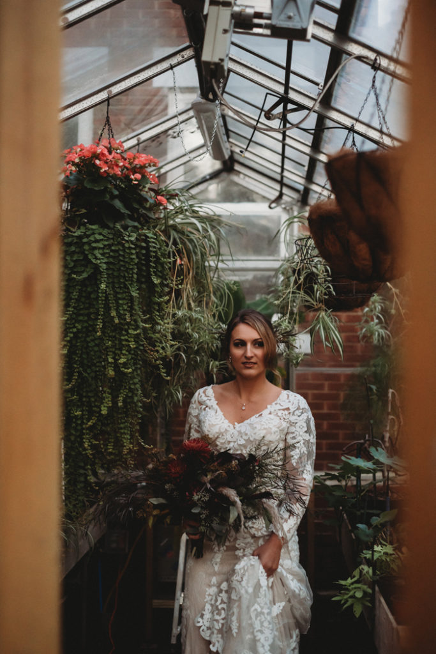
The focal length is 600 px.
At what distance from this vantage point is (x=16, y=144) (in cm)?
90

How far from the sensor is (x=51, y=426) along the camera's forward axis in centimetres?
90

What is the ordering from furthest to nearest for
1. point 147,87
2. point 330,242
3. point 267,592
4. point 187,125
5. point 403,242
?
1. point 187,125
2. point 147,87
3. point 267,592
4. point 330,242
5. point 403,242

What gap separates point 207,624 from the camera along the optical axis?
2.30 meters

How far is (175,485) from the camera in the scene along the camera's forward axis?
2.19 metres

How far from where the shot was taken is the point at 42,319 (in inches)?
35.4

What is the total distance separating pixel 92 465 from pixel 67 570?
0.52 meters

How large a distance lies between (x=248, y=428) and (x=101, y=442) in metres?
0.61

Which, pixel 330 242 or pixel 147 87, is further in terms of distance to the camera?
pixel 147 87

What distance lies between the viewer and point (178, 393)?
3.19 m

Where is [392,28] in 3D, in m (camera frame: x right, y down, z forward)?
(0.63, -1.09, 2.18)

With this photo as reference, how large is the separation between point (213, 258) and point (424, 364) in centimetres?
272

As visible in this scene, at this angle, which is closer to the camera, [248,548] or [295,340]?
[248,548]

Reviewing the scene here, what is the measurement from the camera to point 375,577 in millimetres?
2766

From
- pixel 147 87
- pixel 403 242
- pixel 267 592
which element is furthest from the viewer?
pixel 147 87

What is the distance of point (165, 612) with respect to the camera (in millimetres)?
4047

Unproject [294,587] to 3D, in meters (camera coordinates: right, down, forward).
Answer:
(0.31, 1.04, 2.38)

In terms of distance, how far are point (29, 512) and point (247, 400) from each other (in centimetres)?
183

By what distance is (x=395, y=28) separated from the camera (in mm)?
2172

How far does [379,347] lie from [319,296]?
5.01 ft

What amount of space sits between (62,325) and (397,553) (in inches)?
76.2

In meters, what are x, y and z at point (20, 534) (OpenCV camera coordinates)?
(-0.29, 0.30, 0.87)
